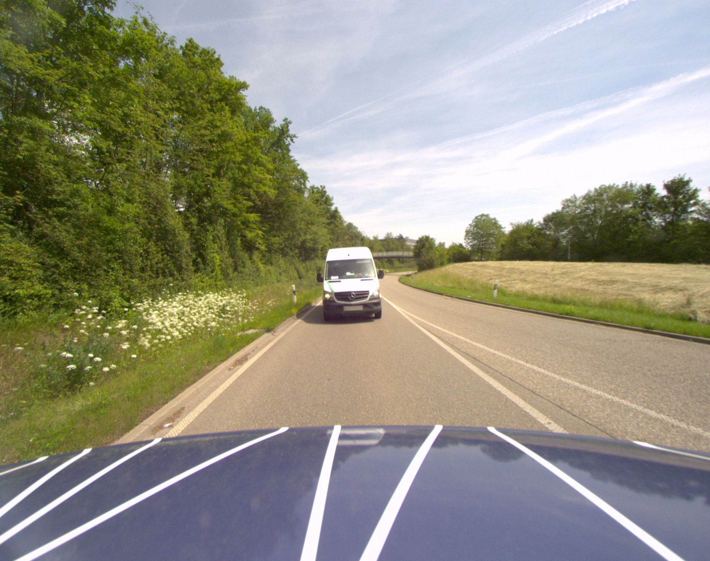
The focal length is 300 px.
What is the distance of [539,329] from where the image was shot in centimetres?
859

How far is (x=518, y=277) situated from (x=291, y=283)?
17978mm

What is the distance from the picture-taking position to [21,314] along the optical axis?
5.48 m

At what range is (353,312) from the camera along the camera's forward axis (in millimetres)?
9719

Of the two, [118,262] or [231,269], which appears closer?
[118,262]

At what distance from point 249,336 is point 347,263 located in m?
4.20

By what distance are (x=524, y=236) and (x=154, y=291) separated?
7788 centimetres

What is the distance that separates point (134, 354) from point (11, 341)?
73.4 inches

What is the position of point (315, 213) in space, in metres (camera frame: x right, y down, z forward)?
(-5.34, -8.91, 39.20)

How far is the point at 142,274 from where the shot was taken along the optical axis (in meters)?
9.23

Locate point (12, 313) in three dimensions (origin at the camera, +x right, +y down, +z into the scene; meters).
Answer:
(-6.60, 0.63, 5.36)

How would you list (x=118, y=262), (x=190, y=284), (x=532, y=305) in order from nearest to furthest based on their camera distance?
1. (x=118, y=262)
2. (x=190, y=284)
3. (x=532, y=305)

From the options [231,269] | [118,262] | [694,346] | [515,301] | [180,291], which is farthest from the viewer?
[231,269]

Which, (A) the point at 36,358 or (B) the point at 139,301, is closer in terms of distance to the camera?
(A) the point at 36,358

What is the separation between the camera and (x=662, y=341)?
6.97 m

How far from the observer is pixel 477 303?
47.2 ft

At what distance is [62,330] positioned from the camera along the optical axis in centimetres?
590

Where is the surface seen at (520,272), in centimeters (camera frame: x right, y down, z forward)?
(1273, -59, 2397)

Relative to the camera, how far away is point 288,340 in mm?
7860

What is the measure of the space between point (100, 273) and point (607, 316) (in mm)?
13923

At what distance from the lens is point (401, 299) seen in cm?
1758

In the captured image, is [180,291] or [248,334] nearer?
[248,334]

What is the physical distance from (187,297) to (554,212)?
225 ft
